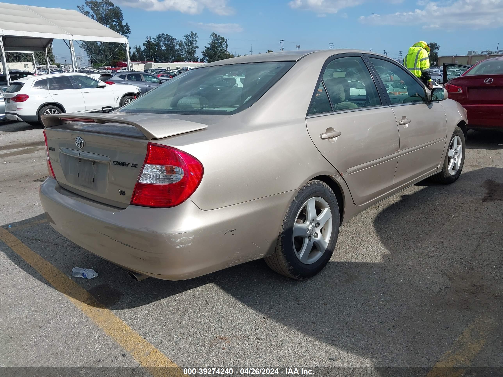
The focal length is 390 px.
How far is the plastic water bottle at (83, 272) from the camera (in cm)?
304.5
